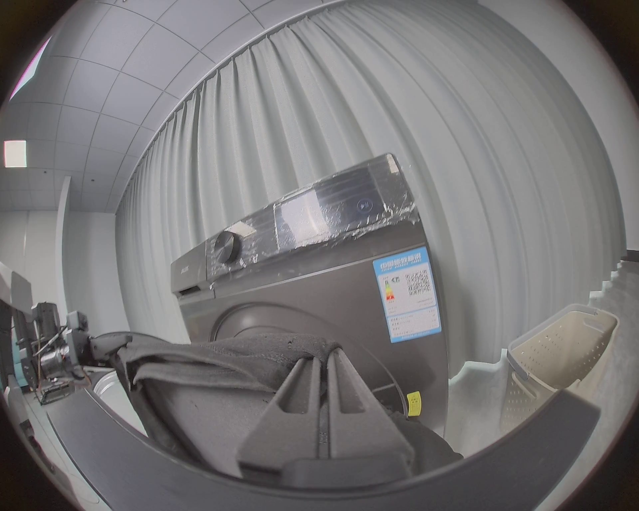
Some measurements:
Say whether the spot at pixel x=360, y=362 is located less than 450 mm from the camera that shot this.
Yes
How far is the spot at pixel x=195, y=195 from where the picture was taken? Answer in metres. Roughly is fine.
1.08 m
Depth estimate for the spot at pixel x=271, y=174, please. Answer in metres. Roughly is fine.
0.85 m
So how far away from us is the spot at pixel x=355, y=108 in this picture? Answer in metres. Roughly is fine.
0.71 m
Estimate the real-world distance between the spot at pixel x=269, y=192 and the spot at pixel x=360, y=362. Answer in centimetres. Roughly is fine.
89 cm
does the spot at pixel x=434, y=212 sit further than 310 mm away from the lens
Yes
